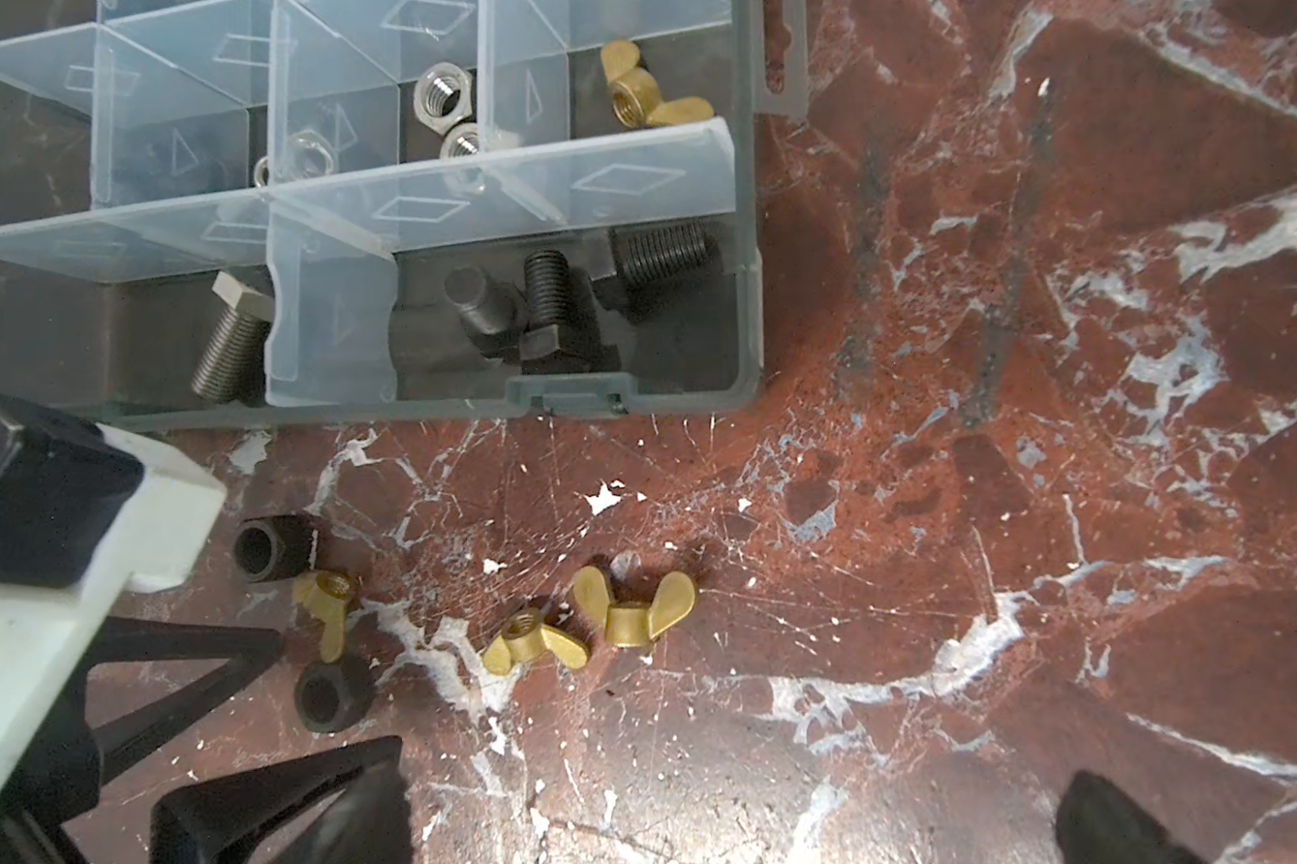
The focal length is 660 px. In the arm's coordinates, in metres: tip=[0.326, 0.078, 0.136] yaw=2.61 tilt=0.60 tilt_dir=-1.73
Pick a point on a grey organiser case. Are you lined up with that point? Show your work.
Grey organiser case: at (748, 316)
Going straight down, the gripper lands at: (812, 623)
Offset right in the picture ≈ -0.011 m
Offset up in the picture ≈ 0.085 m
Picture right, in the arm's axes = (cos(yaw), sin(yaw)) = (cos(2.61), sin(2.61)) = (-0.862, 0.507)
Picture up, in the arm's axes = (-sin(yaw), cos(yaw)) = (-0.507, -0.862)
Move = offset right · picture right + offset up · picture up = -0.011 · (-0.862, 0.507) + 0.085 · (-0.507, -0.862) = (-0.034, -0.079) m
New position = tip + move = (0.326, 0.078) + (-0.034, -0.079) = (0.292, -0.001) m
Distance to move = √((-0.034)² + (-0.079)²) = 0.086 m
Lined up (within 0.02 m)? 0.086 ≥ 0.02, so no
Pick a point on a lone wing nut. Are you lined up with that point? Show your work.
Lone wing nut: at (641, 93)
Going straight down, the gripper lands at: (812, 623)
Offset right in the picture ≈ -0.051 m
Offset up in the picture ≈ 0.166 m
Picture right, in the arm's axes = (cos(yaw), sin(yaw)) = (cos(2.61), sin(2.61)) = (-0.862, 0.507)
Picture up, in the arm's axes = (-sin(yaw), cos(yaw)) = (-0.507, -0.862)
Move = offset right · picture right + offset up · picture up = -0.051 · (-0.862, 0.507) + 0.166 · (-0.507, -0.862) = (-0.040, -0.169) m
New position = tip + move = (0.326, 0.078) + (-0.040, -0.169) = (0.286, -0.091) m
Distance to move = √((-0.040)² + (-0.169)²) = 0.174 m
Lined up (within 0.02 m)? 0.174 ≥ 0.02, so no
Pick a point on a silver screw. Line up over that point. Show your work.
Silver screw: at (230, 335)
Going straight down, the gripper lands at: (812, 623)
Offset right in the picture ≈ -0.219 m
Offset up in the picture ≈ 0.098 m
Picture right, in the arm's axes = (cos(yaw), sin(yaw)) = (cos(2.61), sin(2.61)) = (-0.862, 0.507)
Picture up, in the arm's axes = (-sin(yaw), cos(yaw)) = (-0.507, -0.862)
Move = offset right · picture right + offset up · picture up = -0.219 · (-0.862, 0.507) + 0.098 · (-0.507, -0.862) = (0.139, -0.196) m
New position = tip + move = (0.326, 0.078) + (0.139, -0.196) = (0.465, -0.118) m
Distance to move = √(0.139² + (-0.196)²) = 0.240 m
Lined up already (within 0.02 m)? 0.240 ≥ 0.02, so no
